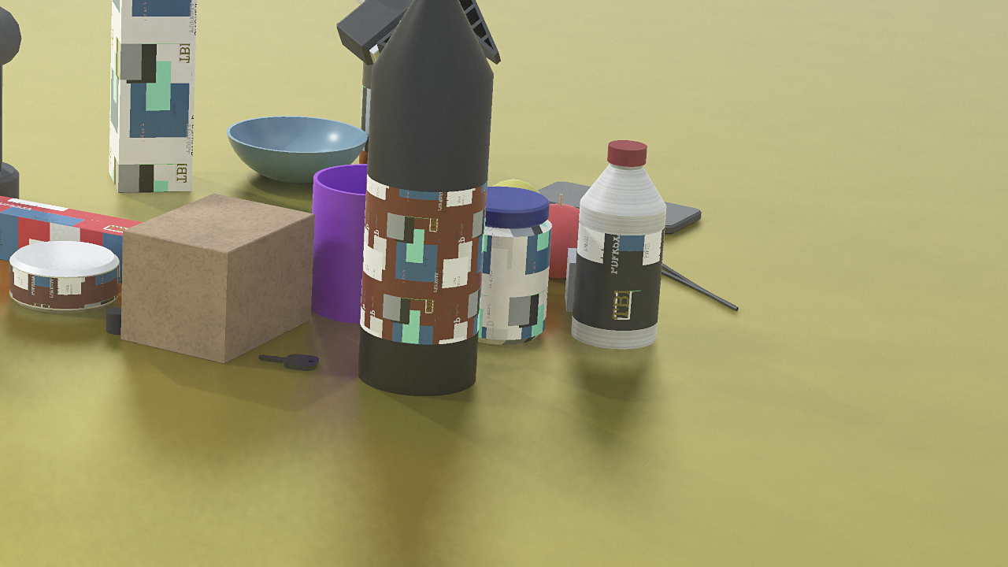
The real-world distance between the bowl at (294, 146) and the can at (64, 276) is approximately 50 centimetres.
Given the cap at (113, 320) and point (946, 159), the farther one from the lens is point (946, 159).
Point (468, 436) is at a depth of 201 centimetres.
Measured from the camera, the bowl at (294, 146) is 267 centimetres away.
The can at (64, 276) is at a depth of 220 centimetres.
